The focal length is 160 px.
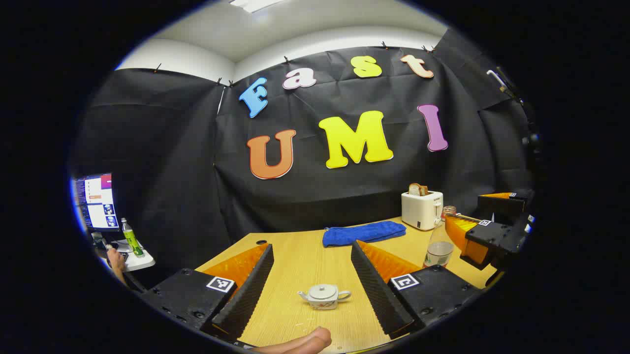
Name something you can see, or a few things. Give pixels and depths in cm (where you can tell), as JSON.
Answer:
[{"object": "wooden table", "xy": [304, 255], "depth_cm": 49.4}, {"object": "white toaster", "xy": [422, 209], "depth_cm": 48.4}, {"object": "folded blue towel", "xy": [364, 232], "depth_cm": 56.4}, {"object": "monitor", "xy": [95, 201]}, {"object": "small white teapot", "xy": [324, 296], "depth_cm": 20.5}, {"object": "green bottle", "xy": [131, 239]}]

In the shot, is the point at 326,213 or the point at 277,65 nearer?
the point at 326,213

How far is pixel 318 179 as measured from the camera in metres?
0.780

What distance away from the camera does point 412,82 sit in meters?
0.648

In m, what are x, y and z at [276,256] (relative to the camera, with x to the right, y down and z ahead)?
(-0.134, 0.320, 0.501)

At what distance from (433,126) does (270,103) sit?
99.1 cm

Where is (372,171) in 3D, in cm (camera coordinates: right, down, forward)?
(28.6, -4.4, 72.2)

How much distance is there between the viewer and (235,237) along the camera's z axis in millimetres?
870

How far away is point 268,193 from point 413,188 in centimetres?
71.8

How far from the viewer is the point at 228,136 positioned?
0.893m

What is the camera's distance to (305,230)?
2.621 feet

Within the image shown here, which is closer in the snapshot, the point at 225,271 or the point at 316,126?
the point at 225,271

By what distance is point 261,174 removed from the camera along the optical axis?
849 millimetres

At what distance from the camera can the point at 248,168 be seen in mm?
868

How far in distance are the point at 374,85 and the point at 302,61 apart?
1.953 ft

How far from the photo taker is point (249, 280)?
75mm

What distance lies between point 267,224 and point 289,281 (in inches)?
21.21

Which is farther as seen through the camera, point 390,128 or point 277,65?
point 277,65
